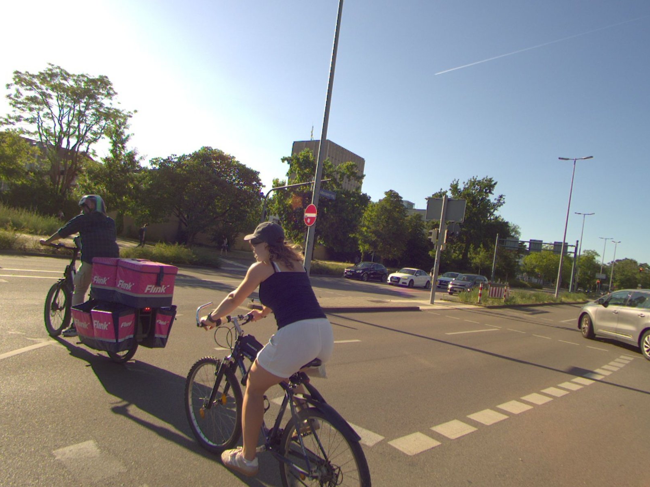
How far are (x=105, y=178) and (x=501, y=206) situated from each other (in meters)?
70.7

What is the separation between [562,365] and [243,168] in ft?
86.9

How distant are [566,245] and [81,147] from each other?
213ft

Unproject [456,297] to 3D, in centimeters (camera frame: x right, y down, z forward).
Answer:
(798, 317, 2411)

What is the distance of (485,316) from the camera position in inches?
590

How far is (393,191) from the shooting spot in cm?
5955

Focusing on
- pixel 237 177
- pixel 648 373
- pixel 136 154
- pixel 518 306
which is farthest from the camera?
pixel 237 177

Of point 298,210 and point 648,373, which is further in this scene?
point 298,210

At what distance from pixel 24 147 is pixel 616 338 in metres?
54.5

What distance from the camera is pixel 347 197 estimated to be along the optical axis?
4578 centimetres

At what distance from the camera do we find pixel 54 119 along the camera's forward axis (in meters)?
45.2

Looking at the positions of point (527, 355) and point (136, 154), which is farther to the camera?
point (136, 154)

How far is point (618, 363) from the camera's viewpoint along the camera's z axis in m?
8.75

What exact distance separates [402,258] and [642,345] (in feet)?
200

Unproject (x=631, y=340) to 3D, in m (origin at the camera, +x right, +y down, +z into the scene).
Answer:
(7.83, 2.39, 10.06)

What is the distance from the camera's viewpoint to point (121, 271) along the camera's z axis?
4292 mm

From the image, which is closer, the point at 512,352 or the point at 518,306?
the point at 512,352

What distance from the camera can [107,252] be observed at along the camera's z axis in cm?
464

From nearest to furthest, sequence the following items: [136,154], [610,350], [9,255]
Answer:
[610,350], [9,255], [136,154]

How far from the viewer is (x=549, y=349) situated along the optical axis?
9.40 metres

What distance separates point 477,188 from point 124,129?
2662 inches

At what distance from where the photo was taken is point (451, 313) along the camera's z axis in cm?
1479

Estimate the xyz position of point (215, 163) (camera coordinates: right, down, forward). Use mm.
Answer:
(-8395, -5923, 31114)
